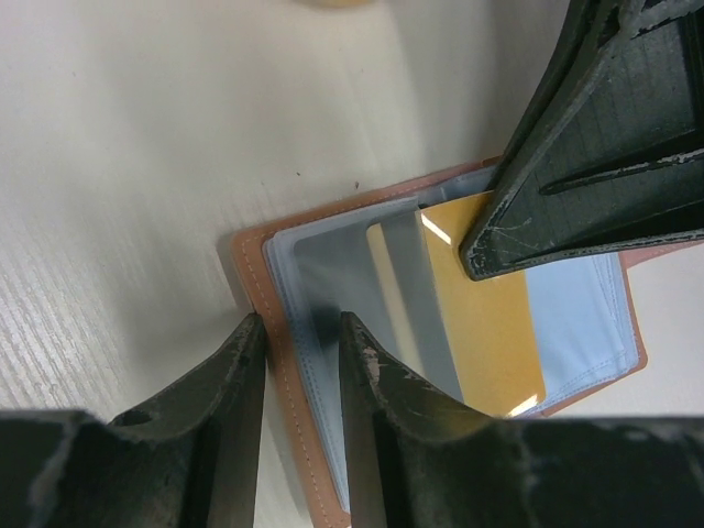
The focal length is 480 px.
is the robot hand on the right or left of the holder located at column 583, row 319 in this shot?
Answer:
Left.
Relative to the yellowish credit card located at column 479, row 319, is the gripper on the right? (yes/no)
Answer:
No.
